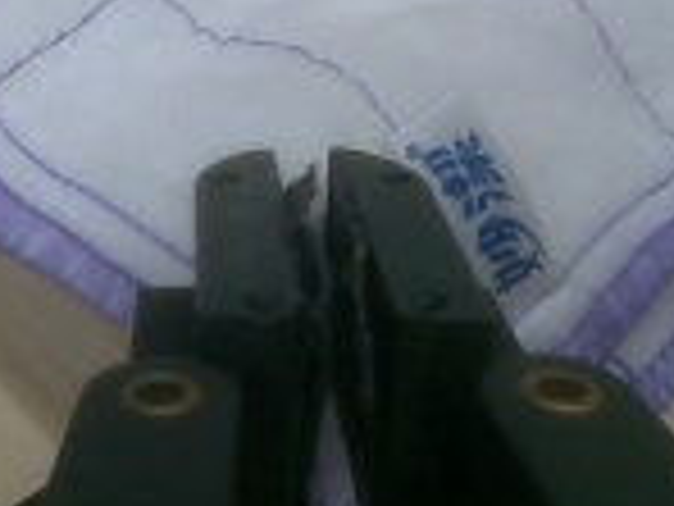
I'd like the distance from the camera to pixel (143, 462). -> 2.4 inches
What is the distance between the camera and pixel (348, 225)? -> 3.6 inches
which of pixel (535, 11) and pixel (330, 330) does the camera see from farther away -> pixel (535, 11)
